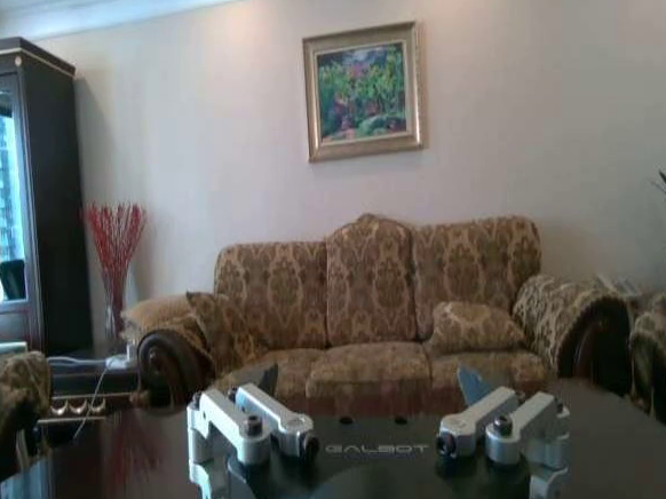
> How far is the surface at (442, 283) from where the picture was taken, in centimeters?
218.6
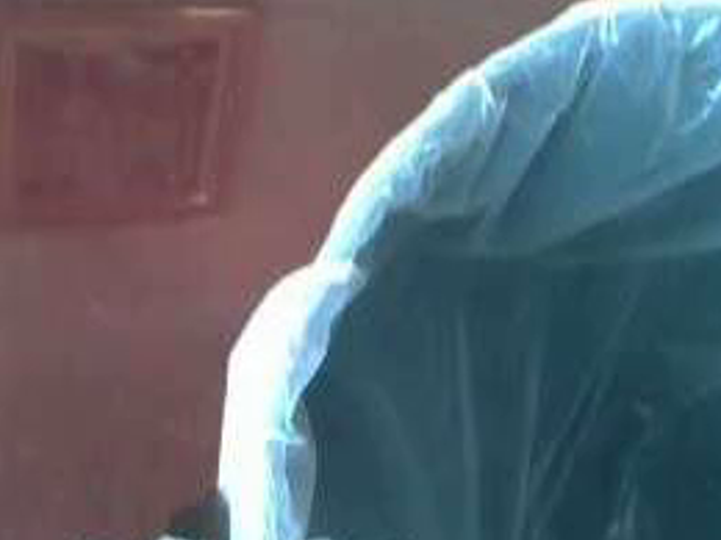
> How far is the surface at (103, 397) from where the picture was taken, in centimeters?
54.7
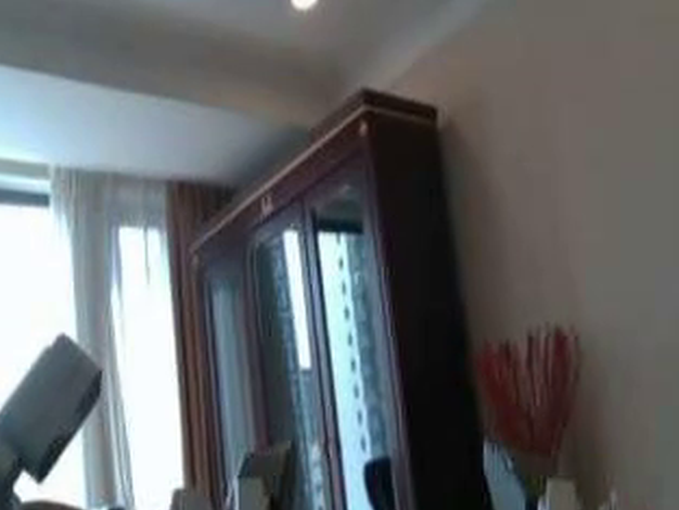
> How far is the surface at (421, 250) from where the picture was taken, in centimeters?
284.5
